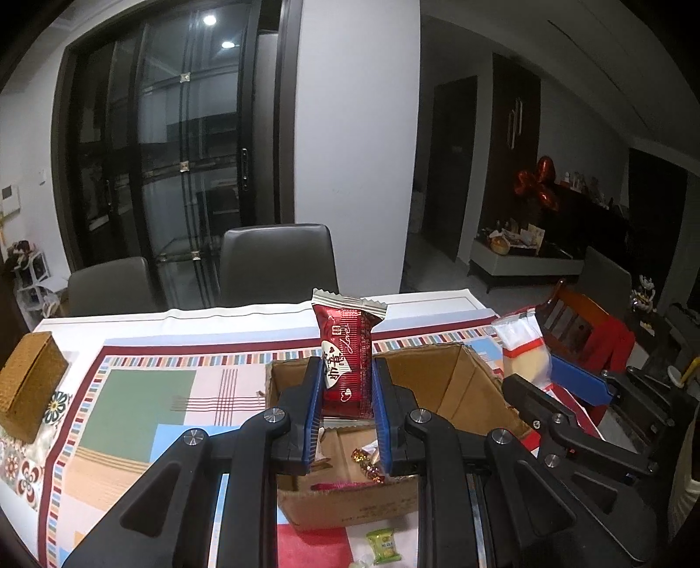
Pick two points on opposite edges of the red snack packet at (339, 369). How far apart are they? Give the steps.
True size ≈ 5.5 cm
Opposite edges: (333, 417), (350, 297)
Apparent size = sqrt((350 - 333)^2 + (417 - 297)^2) = 121 px
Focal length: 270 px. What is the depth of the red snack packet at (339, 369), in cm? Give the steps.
Depth = focal length * true size / apparent size = 270 * 5.5 / 121 = 12.3 cm
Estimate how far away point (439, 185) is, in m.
3.012
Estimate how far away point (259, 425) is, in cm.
7.1
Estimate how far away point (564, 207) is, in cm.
209.7
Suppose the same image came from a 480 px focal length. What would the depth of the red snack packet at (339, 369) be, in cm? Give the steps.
Depth = focal length * true size / apparent size = 480 * 5.5 / 121 = 21.8 cm
